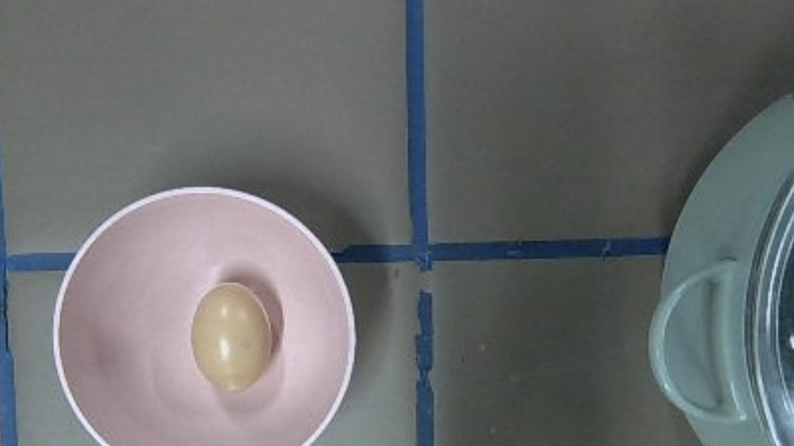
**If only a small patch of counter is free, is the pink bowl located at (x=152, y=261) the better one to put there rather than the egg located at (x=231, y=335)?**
No.

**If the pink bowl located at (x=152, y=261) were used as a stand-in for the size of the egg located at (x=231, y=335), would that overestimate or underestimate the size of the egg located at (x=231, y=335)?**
Overestimate.

